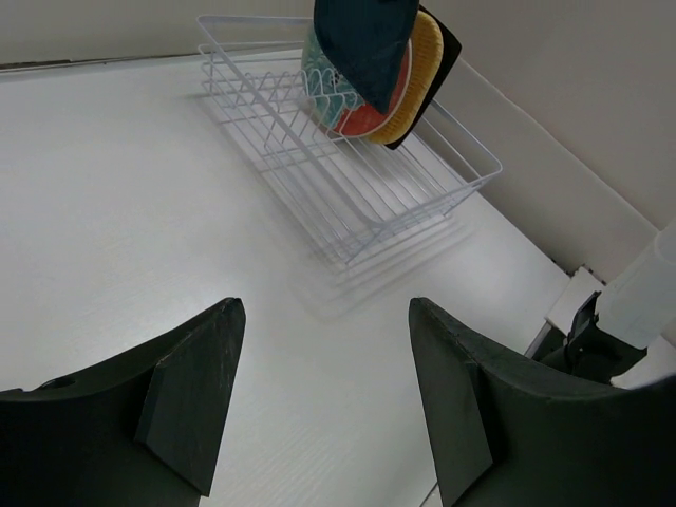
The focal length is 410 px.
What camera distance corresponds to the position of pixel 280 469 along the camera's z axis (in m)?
0.375

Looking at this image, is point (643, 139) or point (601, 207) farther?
point (601, 207)

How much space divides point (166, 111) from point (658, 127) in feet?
2.359

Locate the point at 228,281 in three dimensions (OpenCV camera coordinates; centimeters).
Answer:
(-12.8, 2.5, 47.0)

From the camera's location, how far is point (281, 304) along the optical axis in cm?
47.8

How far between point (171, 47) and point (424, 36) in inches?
16.55

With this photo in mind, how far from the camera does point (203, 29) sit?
1.900 ft

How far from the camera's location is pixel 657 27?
55.7cm

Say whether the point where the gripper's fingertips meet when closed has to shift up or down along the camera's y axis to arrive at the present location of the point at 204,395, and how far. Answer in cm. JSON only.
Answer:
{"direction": "down", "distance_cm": 1.9}

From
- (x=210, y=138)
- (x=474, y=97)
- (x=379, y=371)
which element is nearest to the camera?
(x=379, y=371)

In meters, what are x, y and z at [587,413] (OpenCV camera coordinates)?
(0.027, 0.017, 0.045)

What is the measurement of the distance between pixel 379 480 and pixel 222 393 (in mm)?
338

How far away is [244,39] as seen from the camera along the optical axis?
0.779 meters

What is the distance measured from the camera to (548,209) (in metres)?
0.753

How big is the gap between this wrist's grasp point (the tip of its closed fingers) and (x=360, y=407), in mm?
324

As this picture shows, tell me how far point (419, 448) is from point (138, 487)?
1.357 ft

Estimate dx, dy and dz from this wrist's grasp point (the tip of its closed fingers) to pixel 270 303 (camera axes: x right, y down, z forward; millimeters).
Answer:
(-74, 34, 324)

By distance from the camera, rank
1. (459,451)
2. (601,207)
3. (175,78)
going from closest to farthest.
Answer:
(459,451)
(175,78)
(601,207)

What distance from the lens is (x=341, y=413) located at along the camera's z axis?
42.8 centimetres

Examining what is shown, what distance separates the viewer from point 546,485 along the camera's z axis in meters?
0.058

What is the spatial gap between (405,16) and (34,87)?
47.3cm

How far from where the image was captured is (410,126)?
2.113 feet

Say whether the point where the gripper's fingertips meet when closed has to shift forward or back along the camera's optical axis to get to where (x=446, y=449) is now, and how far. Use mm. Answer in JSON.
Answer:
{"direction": "back", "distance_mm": 47}

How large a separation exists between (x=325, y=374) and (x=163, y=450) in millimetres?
374

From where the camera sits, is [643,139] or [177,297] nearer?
[177,297]

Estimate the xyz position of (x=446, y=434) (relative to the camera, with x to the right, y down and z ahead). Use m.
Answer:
(0.026, 0.043, 0.102)

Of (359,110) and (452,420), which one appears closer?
(452,420)
